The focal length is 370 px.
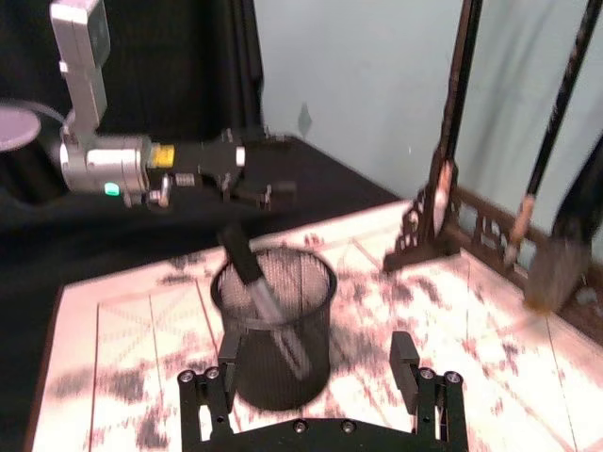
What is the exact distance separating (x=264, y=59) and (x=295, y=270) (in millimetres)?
813

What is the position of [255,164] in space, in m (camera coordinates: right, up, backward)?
(-0.084, 0.120, -0.723)

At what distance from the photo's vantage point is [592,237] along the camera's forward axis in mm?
239

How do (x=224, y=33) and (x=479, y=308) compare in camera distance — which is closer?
(x=479, y=308)

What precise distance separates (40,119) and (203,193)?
0.277 meters

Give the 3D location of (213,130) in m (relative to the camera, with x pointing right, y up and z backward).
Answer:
(-0.245, 0.274, -1.059)

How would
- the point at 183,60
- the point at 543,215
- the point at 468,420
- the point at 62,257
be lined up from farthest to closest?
the point at 183,60 → the point at 62,257 → the point at 543,215 → the point at 468,420

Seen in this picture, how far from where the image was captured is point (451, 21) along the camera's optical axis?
45.0 centimetres

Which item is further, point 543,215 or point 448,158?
point 543,215

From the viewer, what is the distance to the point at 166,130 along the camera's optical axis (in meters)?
0.974

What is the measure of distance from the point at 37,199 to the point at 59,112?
1.850 feet

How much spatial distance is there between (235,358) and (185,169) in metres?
0.266

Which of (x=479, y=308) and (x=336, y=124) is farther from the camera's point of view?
(x=336, y=124)

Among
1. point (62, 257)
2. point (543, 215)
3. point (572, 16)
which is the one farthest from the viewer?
point (62, 257)

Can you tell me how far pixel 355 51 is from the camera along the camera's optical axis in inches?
24.58

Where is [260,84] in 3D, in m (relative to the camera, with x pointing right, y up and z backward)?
(-0.106, 0.391, -1.018)

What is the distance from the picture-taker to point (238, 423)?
0.276 m

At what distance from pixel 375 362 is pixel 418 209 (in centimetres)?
16.9

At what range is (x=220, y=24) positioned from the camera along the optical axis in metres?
0.936

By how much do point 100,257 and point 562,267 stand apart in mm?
485

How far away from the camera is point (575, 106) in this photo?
34.8 centimetres

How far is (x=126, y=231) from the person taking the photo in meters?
0.522

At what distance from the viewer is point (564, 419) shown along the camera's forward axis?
0.884 ft
